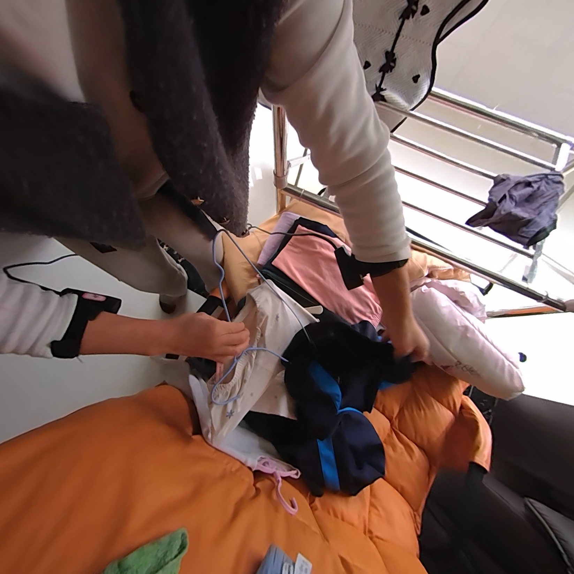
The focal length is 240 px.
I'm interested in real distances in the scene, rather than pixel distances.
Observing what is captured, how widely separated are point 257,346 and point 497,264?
0.96 m

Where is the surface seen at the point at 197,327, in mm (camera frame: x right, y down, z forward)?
(-137, 63, 375)

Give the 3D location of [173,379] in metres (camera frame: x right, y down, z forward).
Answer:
(-0.329, 0.269, 0.706)

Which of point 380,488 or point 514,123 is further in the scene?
point 514,123

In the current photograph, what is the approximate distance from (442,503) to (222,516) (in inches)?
38.50

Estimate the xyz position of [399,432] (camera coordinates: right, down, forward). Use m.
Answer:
(0.365, 0.473, 0.789)

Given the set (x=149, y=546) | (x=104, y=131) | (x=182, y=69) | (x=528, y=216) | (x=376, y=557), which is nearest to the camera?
(x=182, y=69)

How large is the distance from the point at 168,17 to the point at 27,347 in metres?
0.35

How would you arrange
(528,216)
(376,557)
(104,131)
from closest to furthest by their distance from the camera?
(104,131) → (376,557) → (528,216)

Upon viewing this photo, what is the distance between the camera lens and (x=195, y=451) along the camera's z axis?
1.528ft

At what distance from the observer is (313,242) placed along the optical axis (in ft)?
2.29

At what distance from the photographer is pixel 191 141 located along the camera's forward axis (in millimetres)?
206

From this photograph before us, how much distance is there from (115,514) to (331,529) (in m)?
0.46

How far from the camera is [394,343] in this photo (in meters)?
0.40

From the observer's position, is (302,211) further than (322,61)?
Yes

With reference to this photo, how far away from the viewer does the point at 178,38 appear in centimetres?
14.9

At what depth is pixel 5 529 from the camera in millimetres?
269

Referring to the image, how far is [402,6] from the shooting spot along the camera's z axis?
70.4 cm

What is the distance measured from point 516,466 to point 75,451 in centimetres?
143.1

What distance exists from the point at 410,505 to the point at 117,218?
39.36 inches

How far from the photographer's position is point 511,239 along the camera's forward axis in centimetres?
82.3

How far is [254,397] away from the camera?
48.7cm

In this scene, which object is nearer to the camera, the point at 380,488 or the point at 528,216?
the point at 380,488
